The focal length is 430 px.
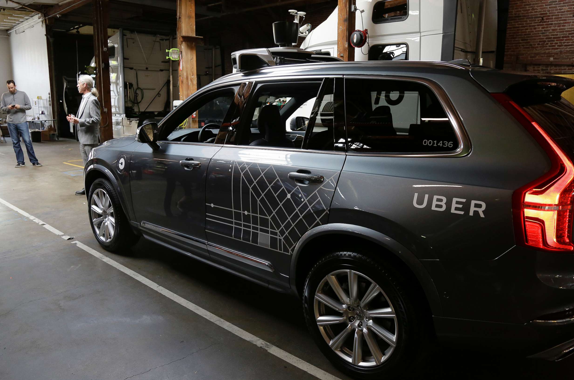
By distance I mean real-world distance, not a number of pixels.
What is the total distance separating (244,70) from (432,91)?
4.88ft

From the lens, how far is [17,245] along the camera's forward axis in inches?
182

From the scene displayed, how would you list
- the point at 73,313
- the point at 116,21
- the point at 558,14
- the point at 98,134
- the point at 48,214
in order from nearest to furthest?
the point at 73,313, the point at 48,214, the point at 98,134, the point at 558,14, the point at 116,21

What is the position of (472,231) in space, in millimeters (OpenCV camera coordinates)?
(774, 175, 1785)

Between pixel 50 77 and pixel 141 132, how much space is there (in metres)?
16.8

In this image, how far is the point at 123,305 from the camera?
321 cm

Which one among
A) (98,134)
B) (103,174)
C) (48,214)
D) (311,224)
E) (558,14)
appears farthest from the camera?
(558,14)

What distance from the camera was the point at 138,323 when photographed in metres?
2.95

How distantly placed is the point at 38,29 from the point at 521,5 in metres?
17.7

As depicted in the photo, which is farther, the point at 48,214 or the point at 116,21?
the point at 116,21

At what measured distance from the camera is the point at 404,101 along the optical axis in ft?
7.44

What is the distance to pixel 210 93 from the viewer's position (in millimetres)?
3268

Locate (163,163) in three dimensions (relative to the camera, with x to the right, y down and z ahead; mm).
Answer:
(-974, -210, 3378)

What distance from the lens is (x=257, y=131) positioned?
2.95 meters

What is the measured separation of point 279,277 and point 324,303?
1.22 feet

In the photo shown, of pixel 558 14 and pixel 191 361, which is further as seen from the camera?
pixel 558 14

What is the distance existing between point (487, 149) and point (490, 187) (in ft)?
0.59

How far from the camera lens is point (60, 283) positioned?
11.9 feet

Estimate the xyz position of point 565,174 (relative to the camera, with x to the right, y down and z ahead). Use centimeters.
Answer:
(109, -6, 168)

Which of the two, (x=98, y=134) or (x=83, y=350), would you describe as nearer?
(x=83, y=350)

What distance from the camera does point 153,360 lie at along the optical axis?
252 centimetres

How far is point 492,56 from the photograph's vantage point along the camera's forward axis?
24.5 feet

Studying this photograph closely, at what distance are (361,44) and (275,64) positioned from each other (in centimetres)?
390
